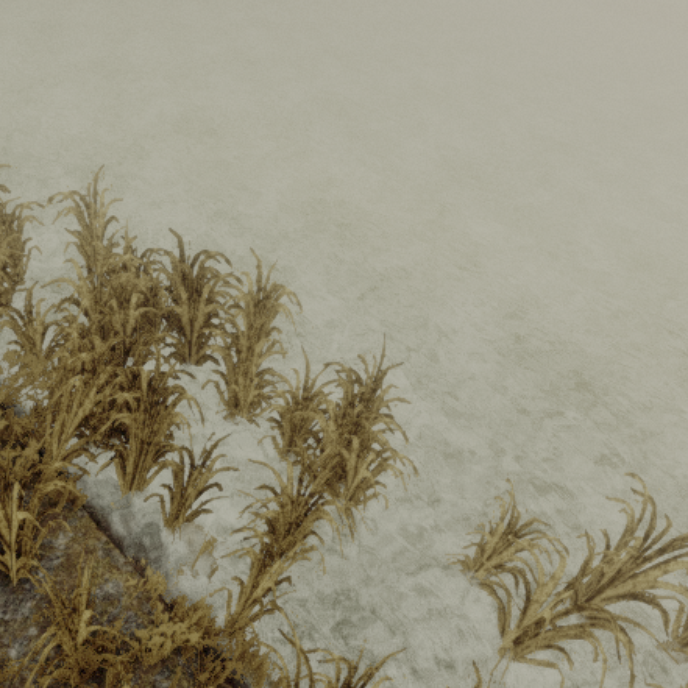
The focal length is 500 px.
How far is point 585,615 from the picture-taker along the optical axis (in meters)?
5.42

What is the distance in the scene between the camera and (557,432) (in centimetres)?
759

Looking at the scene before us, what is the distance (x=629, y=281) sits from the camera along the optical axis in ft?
37.8

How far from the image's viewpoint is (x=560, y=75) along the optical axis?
26784mm

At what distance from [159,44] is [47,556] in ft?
66.8

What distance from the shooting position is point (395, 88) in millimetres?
19786

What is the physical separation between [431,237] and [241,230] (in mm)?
4220

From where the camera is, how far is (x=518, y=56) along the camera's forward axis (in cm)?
2868

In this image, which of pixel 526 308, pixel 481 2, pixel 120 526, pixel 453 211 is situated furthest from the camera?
pixel 481 2

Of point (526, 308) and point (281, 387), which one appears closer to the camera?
point (281, 387)

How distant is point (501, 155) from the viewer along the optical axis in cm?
1621

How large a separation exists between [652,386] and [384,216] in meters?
6.00

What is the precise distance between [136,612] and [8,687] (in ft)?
3.19

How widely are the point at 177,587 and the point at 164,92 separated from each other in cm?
1483

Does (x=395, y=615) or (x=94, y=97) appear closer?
(x=395, y=615)

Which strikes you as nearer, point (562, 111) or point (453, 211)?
point (453, 211)

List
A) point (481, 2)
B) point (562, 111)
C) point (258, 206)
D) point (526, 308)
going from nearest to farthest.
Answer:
point (526, 308) → point (258, 206) → point (562, 111) → point (481, 2)

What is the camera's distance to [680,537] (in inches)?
175

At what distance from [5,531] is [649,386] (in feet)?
30.0

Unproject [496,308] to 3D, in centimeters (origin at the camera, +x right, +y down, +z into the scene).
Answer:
(276, -71, 963)

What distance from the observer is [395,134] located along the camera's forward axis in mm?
15751

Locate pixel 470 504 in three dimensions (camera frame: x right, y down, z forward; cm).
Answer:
(144, 186, 635)

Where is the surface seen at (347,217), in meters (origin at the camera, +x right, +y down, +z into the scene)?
(0.03, -2.86, 11.03)
